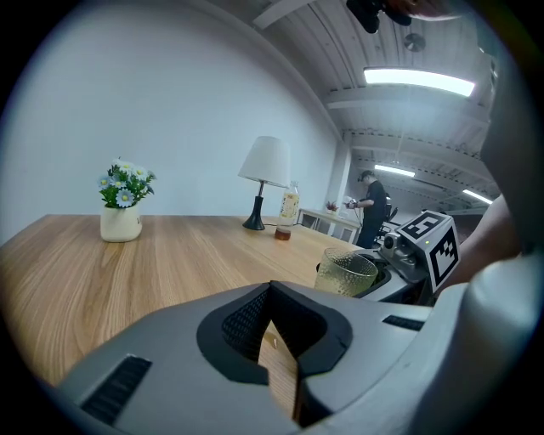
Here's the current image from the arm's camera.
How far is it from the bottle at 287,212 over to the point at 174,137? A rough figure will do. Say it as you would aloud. Ninety-six centimetres.
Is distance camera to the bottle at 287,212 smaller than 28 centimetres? No.
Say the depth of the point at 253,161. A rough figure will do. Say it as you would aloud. Forty-three centimetres.
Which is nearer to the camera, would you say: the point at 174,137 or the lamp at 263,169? The lamp at 263,169.
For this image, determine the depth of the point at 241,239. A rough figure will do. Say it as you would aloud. Forty-one centimetres.
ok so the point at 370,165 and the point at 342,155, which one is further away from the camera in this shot The point at 370,165.
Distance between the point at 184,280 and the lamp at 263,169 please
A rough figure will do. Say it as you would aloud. Thirty-eight centimetres.
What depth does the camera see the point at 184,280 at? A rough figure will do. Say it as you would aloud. Nineteen centimetres.
